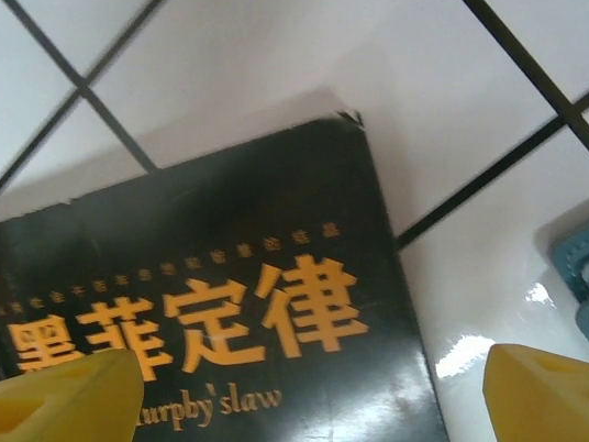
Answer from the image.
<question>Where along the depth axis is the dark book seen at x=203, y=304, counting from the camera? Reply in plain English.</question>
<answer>The dark book seen at x=203, y=304 is at a depth of 12.6 centimetres.</answer>
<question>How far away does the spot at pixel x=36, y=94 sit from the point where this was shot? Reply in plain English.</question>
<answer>The spot at pixel x=36, y=94 is at a depth of 14.1 centimetres.</answer>
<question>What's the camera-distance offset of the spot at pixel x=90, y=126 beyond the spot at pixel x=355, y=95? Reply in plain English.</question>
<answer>The front-to-back separation from the spot at pixel x=355, y=95 back to the spot at pixel x=90, y=126 is 2.0 centimetres.</answer>
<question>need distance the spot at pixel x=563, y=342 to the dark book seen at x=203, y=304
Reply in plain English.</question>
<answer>The vector from the spot at pixel x=563, y=342 to the dark book seen at x=203, y=304 has a length of 10.1 centimetres.</answer>
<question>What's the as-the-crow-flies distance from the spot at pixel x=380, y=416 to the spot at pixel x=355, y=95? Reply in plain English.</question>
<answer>The straight-line distance between the spot at pixel x=380, y=416 and the spot at pixel x=355, y=95 is 9.0 centimetres.</answer>
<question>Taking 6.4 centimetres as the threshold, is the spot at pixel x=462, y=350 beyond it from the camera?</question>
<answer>Yes.</answer>
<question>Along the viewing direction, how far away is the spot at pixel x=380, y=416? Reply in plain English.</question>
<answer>From the viewpoint of this photo, the spot at pixel x=380, y=416 is 12.2 centimetres away.</answer>
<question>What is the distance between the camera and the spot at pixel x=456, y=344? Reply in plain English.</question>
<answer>Relative to the camera, the spot at pixel x=456, y=344 sits at a depth of 12.6 centimetres.</answer>
